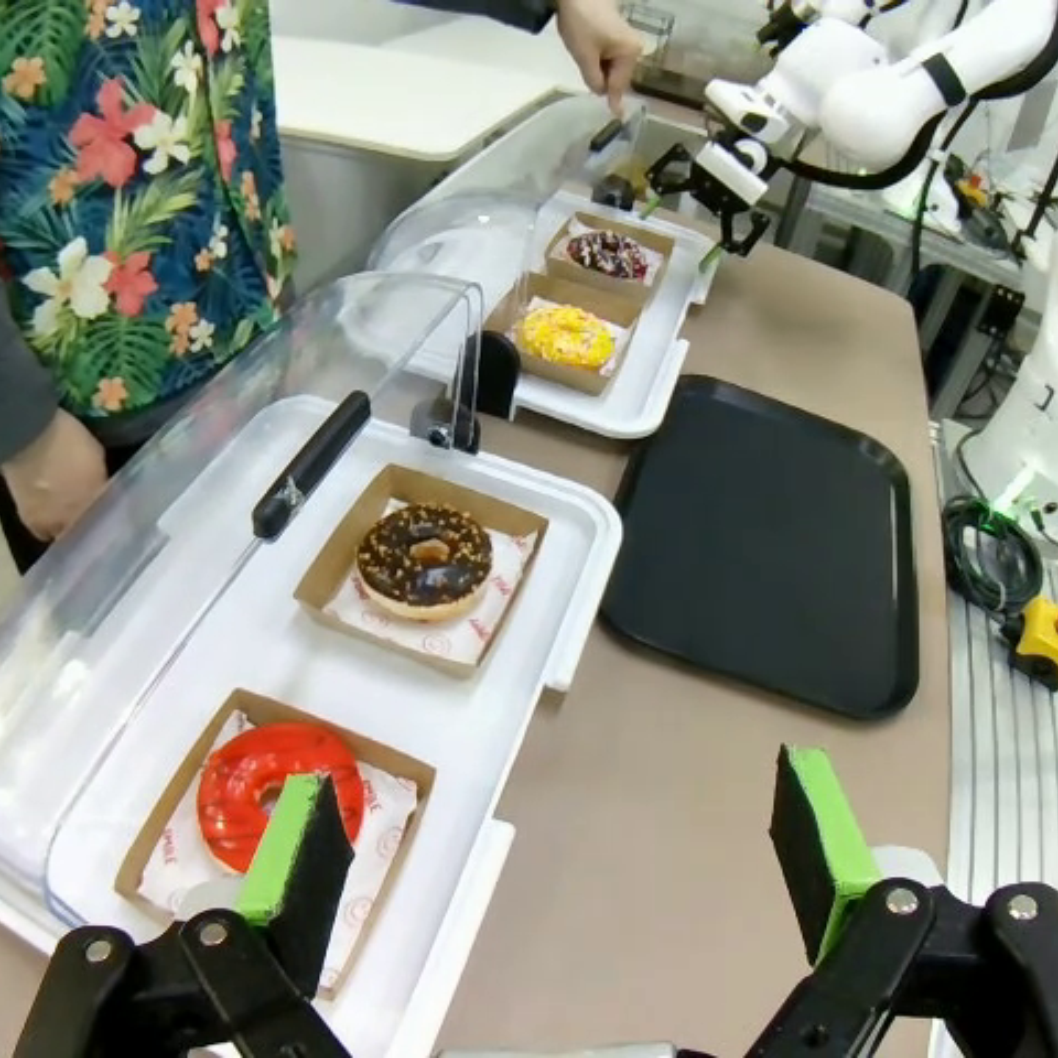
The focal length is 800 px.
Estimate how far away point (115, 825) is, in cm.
40.2
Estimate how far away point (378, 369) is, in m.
0.425
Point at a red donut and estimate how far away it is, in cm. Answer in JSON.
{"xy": [245, 772], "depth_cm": 40.4}
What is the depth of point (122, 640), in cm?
31.4
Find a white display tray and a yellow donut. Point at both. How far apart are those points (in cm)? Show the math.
White display tray: at (256, 644), depth ≈ 50.2 cm
Yellow donut: at (565, 336), depth ≈ 73.6 cm
Gap across the image ≈ 33.9 cm
Depth gap = 73.6 - 50.2 = 23.4 cm
Total distance = sqrt(gap across the image^2 + depth gap^2) = sqrt(33.9^2 + 23.4^2) = 41.2 cm
